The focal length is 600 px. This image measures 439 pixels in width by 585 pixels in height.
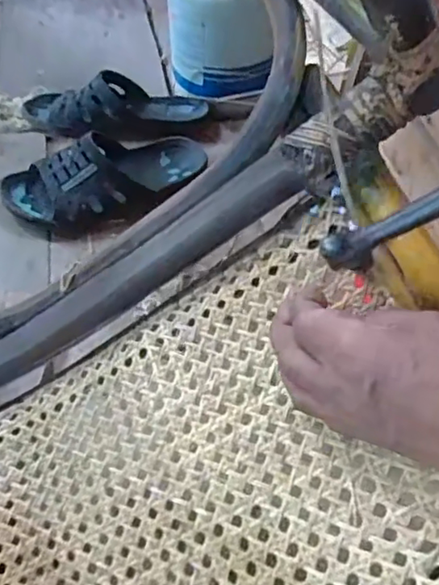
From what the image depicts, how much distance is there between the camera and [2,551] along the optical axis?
392 millimetres

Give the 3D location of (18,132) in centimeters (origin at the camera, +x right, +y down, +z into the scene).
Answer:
(-26.8, -21.3, 78.5)

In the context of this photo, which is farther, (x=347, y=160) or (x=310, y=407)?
(x=347, y=160)

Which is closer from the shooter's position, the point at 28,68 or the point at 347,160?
the point at 347,160

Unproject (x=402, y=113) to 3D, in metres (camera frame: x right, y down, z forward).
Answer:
(0.105, -0.103, 0.340)

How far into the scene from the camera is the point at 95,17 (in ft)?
3.231

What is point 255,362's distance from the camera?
367 mm

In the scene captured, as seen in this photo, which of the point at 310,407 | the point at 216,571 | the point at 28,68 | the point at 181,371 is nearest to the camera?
the point at 310,407

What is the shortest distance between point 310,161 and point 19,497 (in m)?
0.290

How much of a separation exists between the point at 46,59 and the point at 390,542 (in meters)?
0.841

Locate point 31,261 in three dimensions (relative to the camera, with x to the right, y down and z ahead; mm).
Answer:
(-204, -34, 647)

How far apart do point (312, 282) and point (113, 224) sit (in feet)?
1.237

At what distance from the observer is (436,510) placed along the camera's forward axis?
0.299 meters

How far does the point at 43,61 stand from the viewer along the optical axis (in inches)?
35.14

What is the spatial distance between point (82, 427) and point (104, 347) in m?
0.055

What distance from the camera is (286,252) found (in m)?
0.378

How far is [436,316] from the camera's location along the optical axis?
27.8 centimetres

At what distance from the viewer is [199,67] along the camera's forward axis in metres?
0.777

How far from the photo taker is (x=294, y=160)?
1.190ft

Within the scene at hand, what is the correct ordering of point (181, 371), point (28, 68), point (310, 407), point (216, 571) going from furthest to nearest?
1. point (28, 68)
2. point (181, 371)
3. point (216, 571)
4. point (310, 407)

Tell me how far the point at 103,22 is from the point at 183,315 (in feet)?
2.500

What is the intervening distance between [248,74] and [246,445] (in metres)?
0.559

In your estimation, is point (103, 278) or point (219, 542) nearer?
point (219, 542)
